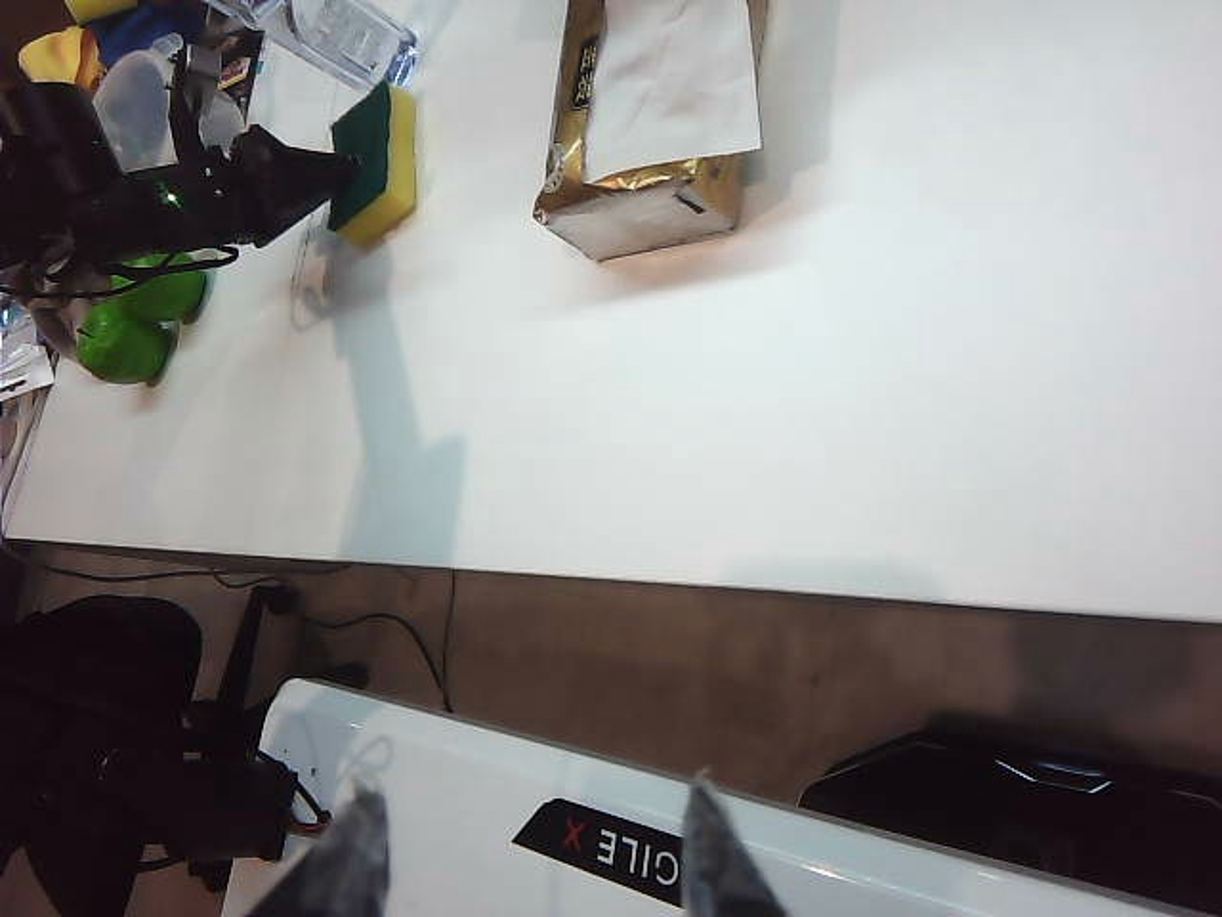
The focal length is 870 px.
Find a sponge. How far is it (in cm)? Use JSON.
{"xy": [375, 132], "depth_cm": 65.4}
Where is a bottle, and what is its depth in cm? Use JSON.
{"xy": [350, 39], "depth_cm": 66.3}
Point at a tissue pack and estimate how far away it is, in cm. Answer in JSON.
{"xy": [655, 205], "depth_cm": 42.0}
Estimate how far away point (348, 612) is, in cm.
201.8
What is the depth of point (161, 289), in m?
0.855
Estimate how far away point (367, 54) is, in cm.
67.8
